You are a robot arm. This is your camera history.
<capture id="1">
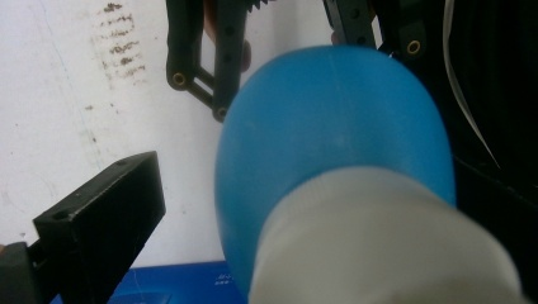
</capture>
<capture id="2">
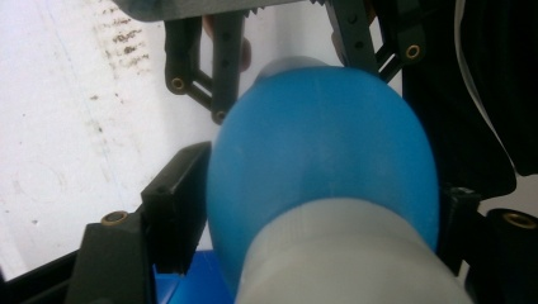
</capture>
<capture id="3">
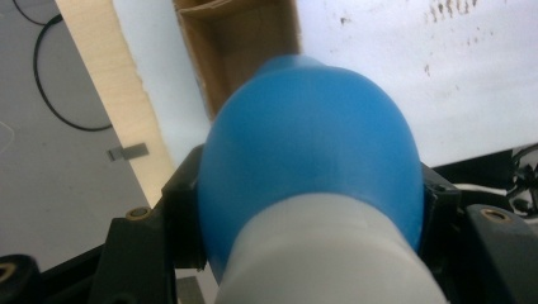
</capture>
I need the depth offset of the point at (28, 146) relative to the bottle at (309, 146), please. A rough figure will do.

109cm

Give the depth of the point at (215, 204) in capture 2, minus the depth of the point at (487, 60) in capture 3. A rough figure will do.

-33cm

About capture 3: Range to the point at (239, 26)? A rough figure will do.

38cm

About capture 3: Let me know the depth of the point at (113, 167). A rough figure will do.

119cm

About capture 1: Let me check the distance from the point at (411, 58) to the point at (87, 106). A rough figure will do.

28cm

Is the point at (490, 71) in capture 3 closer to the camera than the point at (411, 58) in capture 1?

no

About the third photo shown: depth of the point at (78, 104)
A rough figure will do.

111cm

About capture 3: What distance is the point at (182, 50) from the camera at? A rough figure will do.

40cm

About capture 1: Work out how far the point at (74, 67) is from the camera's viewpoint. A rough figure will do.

26cm

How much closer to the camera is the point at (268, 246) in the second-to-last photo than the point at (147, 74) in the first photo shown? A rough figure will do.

20cm

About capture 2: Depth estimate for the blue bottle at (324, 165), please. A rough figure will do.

6cm

